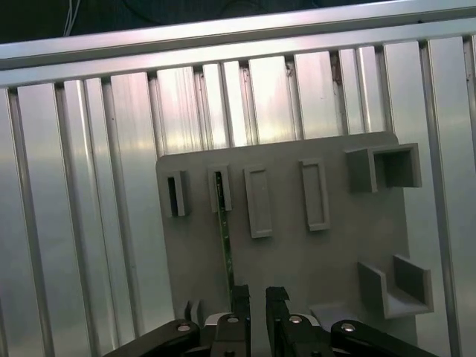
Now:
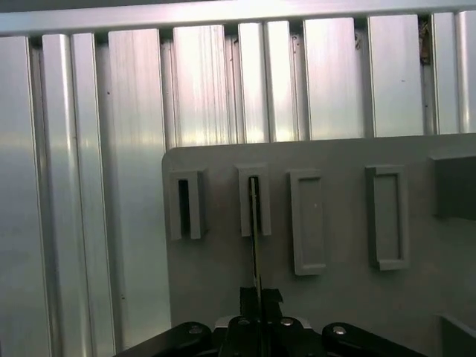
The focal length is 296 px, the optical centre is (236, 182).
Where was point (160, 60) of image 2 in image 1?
[148, 93]
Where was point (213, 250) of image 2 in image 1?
[195, 225]
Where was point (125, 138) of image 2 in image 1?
[127, 150]
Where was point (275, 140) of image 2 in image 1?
[234, 145]
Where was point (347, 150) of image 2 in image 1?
[284, 149]
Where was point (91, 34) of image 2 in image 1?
[98, 78]
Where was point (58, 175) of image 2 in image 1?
[81, 179]
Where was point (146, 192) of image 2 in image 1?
[145, 187]
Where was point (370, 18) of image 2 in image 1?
[295, 55]
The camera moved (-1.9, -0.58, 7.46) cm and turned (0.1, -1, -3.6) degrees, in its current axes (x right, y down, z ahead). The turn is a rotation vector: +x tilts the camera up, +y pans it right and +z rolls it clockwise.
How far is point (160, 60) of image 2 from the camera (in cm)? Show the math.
In image 1: (148, 93)
Lens distortion: small
Corrected for the turn = (148, 93) rotated by (-0.1, 1, 3.6) degrees = (159, 89)
Disparity in y = 89 - 60 = 29 px
Pixels from centre = 89 - 182 = -93 px
Depth = (focal length * move down - pixels from centre * move ahead) / disparity = (296 * (-0.58) - (-93) * 7.46) / 29 = (-171.68 - (-693.78)) / 29 = 522.1 / 29 = 18.0 cm
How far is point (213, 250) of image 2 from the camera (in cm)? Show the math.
In image 1: (195, 225)
Lens distortion: small
Corrected for the turn = (195, 225) rotated by (-0.1, 1, 3.6) degrees = (198, 223)
Disparity in y = 223 - 250 = -27 px
Pixels from centre = 223 - 182 = 41 px
Depth = (focal length * move down - pixels from centre * move ahead) / disparity = (296 * (-0.58) - 41 * 7.46) / (-27) = (-171.68 - 305.86) / (-27) = -477.54 / (-27) = 17.7 cm
